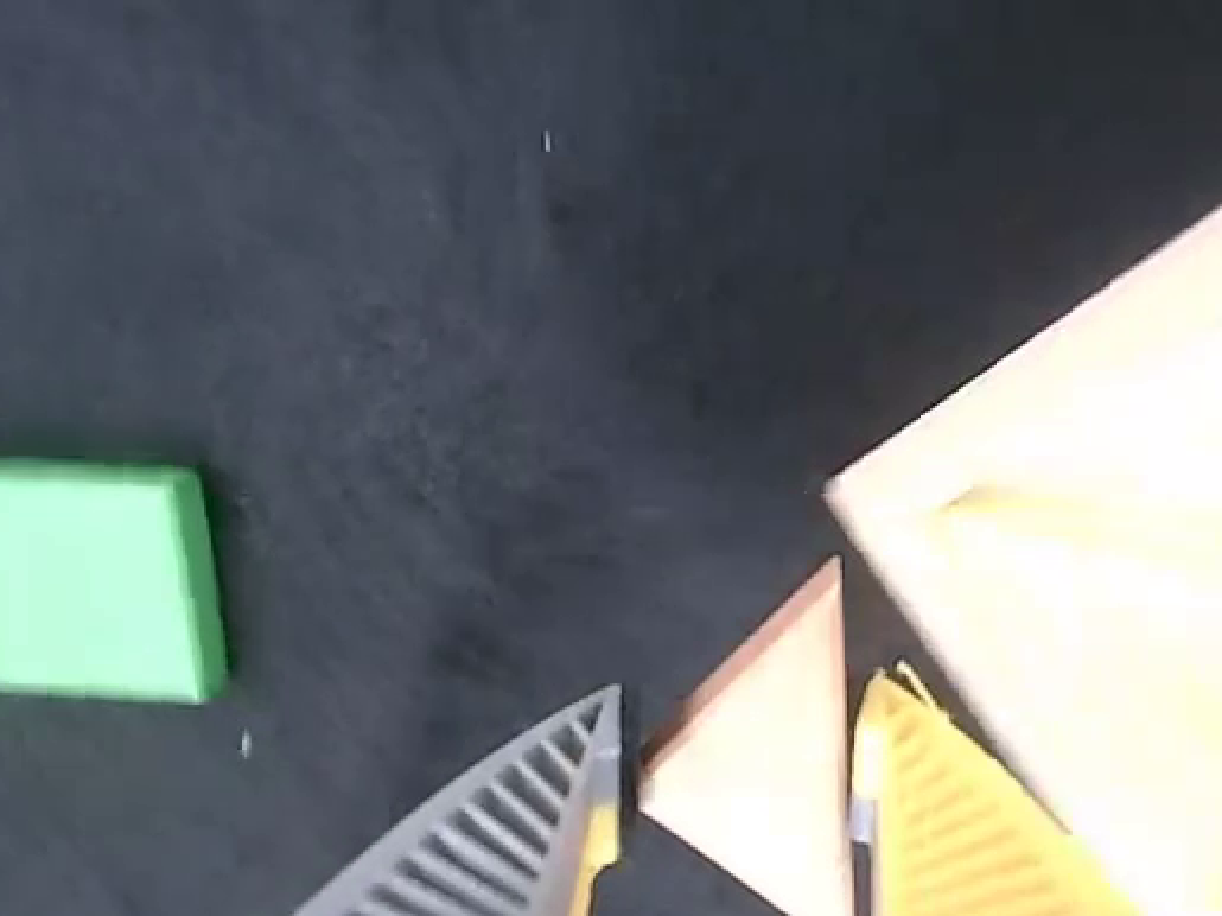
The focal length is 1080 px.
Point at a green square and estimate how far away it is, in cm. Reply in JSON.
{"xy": [91, 582], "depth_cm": 15.7}
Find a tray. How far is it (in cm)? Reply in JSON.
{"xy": [1111, 312], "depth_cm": 14.5}
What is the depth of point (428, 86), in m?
0.136
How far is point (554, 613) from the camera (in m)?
0.165
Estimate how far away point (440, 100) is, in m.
0.136
